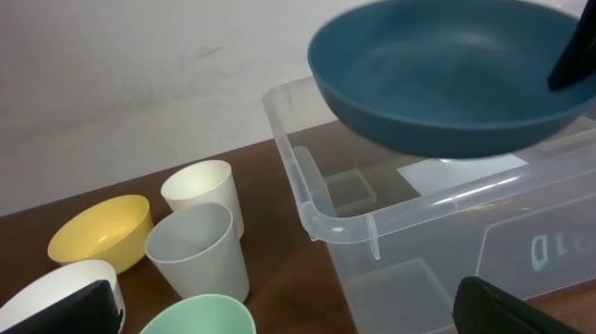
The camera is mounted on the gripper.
Q: Scanning sideways across the image, starting from which edge, right or left, would the bowl at (106, 232) turn up later?
A: right
Q: If the camera turned toward the bowl at (106, 232) and badly overshot, from which edge of the view would the bowl at (106, 232) leave, left or right?
A: right
